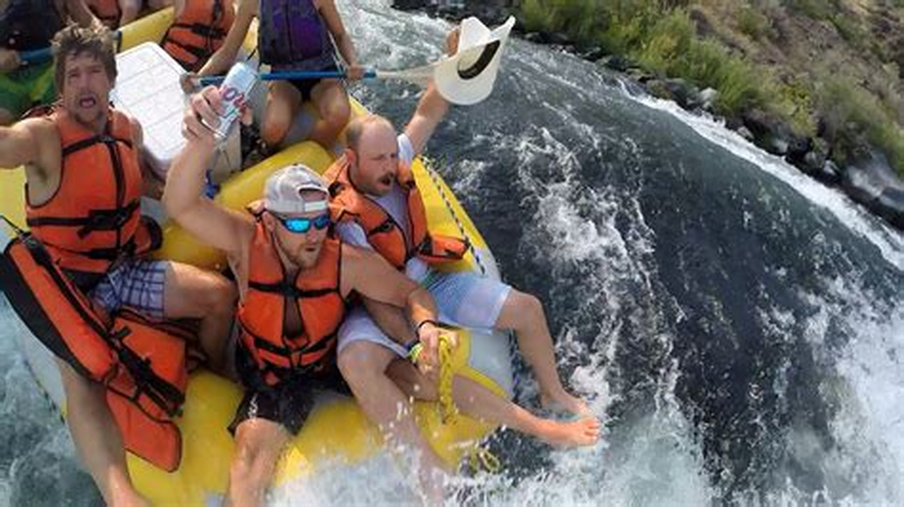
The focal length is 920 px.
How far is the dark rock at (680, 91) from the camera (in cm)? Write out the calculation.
Edges: (664, 86), (701, 104)
Real size ≈ 34.7 cm
Size in the image = √((701 - 664)² + (104 - 86)²) = 41 px
Distance from the camera = focal length × real size / size in the image = 920 × 34.7 / 41 = 778.6 cm
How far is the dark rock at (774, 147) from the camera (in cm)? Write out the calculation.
Edges: (761, 141), (788, 149)
Real size ≈ 23.4 cm
Size in the image = √((788 - 761)² + (149 - 141)²) = 28 px
Distance from the camera = focal length × real size / size in the image = 920 × 23.4 / 28 = 768.9 cm
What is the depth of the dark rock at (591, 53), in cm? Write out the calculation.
Edges: (578, 54), (605, 54)
Real size ≈ 22.9 cm
Size in the image = 605 - 578 = 27 px
Distance from the camera = focal length × real size / size in the image = 920 × 22.9 / 27 = 780.3 cm
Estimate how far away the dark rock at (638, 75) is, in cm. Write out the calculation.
Edges: (627, 68), (653, 80)
Real size ≈ 23.6 cm
Size in the image = √((653 - 627)² + (80 - 68)²) = 29 px
Distance from the camera = focal length × real size / size in the image = 920 × 23.6 / 29 = 748.7 cm
